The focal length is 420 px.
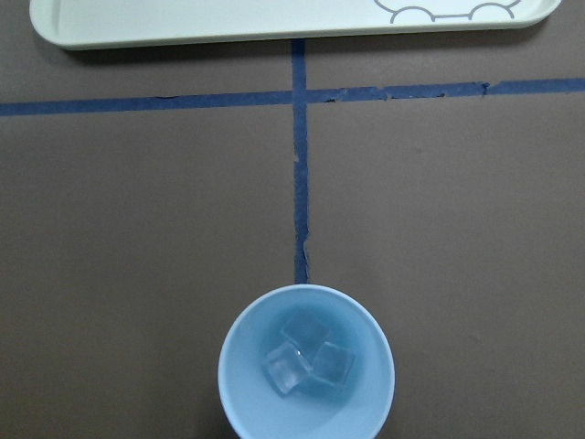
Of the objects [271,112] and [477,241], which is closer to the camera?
[477,241]

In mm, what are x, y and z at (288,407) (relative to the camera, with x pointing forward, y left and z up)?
(234, 3, -105)

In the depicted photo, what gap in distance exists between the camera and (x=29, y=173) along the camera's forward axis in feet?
0.976

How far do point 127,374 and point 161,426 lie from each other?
39mm

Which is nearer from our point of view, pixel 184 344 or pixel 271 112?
pixel 184 344

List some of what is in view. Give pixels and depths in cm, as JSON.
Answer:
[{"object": "cup", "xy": [239, 352], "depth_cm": 20.5}]

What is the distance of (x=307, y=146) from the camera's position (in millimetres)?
289

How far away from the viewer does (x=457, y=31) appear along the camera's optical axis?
0.297 meters

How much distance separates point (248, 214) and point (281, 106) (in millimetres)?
80

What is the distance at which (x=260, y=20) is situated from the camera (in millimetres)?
306

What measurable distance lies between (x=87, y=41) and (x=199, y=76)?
8.4 cm

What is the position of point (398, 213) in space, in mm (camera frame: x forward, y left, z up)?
(277, -68, 3)

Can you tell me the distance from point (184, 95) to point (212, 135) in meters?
0.037

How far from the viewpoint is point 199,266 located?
279 millimetres

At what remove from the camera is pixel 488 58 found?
29.2 cm

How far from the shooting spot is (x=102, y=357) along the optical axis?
10.74 inches

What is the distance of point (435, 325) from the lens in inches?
10.40
